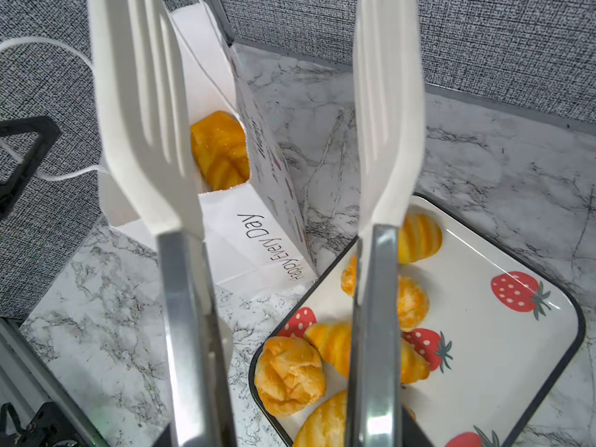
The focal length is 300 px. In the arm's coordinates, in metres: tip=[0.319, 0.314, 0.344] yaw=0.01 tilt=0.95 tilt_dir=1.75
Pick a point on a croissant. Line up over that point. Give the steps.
Croissant: at (330, 337)
Going straight down, the gripper lands at: (360, 393)
Error right in the picture ≈ -0.031 m
Error up in the picture ≈ 0.057 m
Picture right, in the arm's axes = (cos(yaw), sin(yaw)) = (cos(0.01), sin(0.01)) = (1.000, 0.010)
Picture up, in the arm's axes = (-sin(yaw), cos(yaw)) = (-0.010, 1.000)
Move = error right × picture right + error up × picture up = -0.031 × (1.000, 0.010) + 0.057 × (-0.010, 1.000) = (-0.032, 0.057) m
Target = tip + move = (0.319, 0.314) + (-0.032, 0.057) = (0.287, 0.371) m
Length of the move = √((-0.032)² + 0.057²) = 0.065 m
Already lined up (within 0.02 m)? 0.065 ≥ 0.02, so no
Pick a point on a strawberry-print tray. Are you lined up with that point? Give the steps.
Strawberry-print tray: at (499, 335)
Going straight down, the gripper lands at: (360, 393)
Error right in the picture ≈ 0.172 m
Error up in the picture ≈ 0.059 m
Picture right, in the arm's axes = (cos(yaw), sin(yaw)) = (cos(0.01), sin(0.01)) = (1.000, 0.010)
Picture up, in the arm's axes = (-sin(yaw), cos(yaw)) = (-0.010, 1.000)
Move = error right × picture right + error up × picture up = 0.172 × (1.000, 0.010) + 0.059 × (-0.010, 1.000) = (0.171, 0.061) m
Target = tip + move = (0.319, 0.314) + (0.171, 0.061) = (0.490, 0.375) m
Length of the move = √(0.171² + 0.061²) = 0.182 m
Lined up (within 0.02 m)? 0.182 ≥ 0.02, so no
